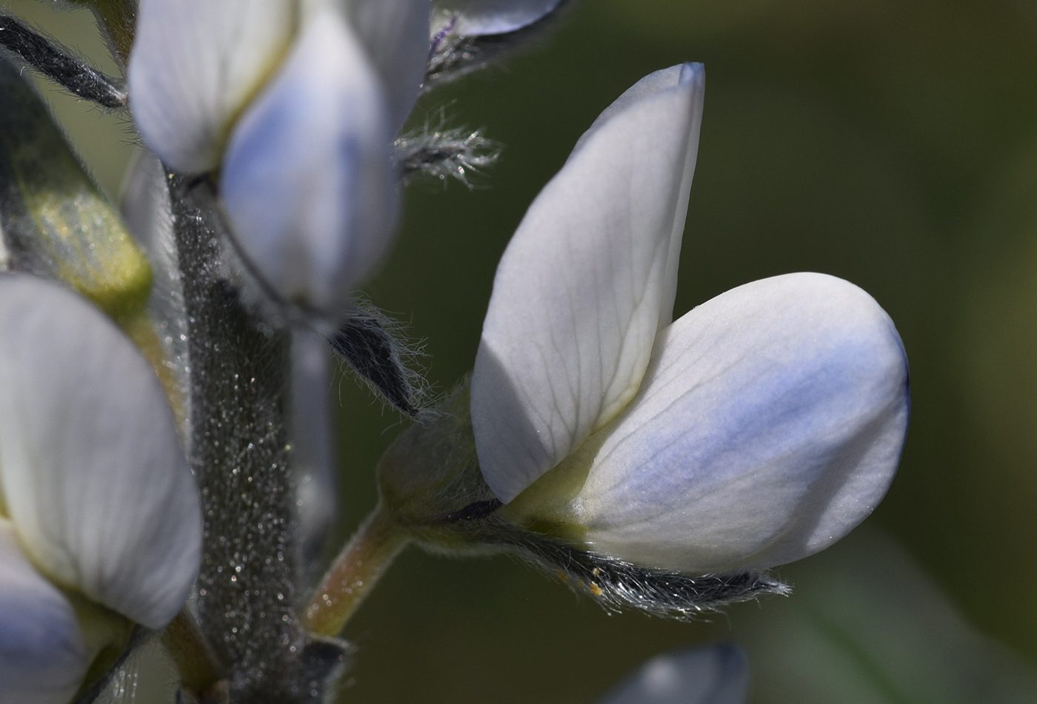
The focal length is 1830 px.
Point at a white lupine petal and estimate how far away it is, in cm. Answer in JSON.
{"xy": [587, 285], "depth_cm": 5.3}
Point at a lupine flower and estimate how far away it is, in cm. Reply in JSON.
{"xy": [687, 388], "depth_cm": 5.6}
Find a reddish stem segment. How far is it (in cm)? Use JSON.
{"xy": [355, 574], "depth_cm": 6.5}
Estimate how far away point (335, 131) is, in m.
0.046
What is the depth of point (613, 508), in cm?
5.7
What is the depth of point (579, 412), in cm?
5.5
